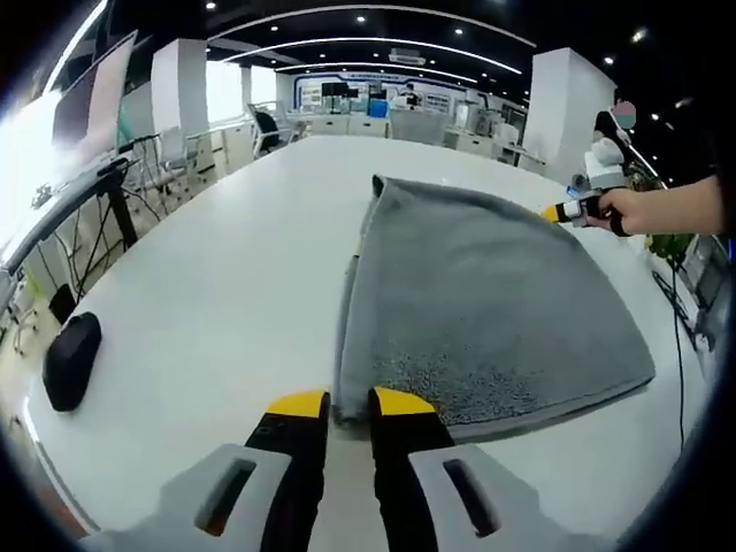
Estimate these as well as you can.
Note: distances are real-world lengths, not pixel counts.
[request] Give me the direct distance from the point at (240,285) to the point at (259,119). Write numbers in words.
[reply] ninety-three inches
[request] Give me the direct distance from the white table located at (230,265) to the point at (481,116). Write numbers in words.
[reply] one hundred forty-four inches
[request] Give me the direct distance from the point at (395,257) to the point at (300,345). Write numbers in words.
[reply] four inches
[request] Give me the direct distance from the point at (309,90) to the point at (437,316). Write numbers in words.
[reply] two hundred seventy-six inches
[request] At what distance from the camera does the white table located at (230,265) appear? Write numbers in words.
[reply] eight inches
[request] how far away is the point at (395,257) from the camera in this shot
Write numbers in words.
[reply] eight inches
[request] what is distance of the point at (481,116) to the camera
Write numbers in words.
[reply] ninety-eight inches
[request] Ranking the point at (259,119) and the point at (437,316) by distance from the camera, which comes out farther?
[reply] the point at (259,119)
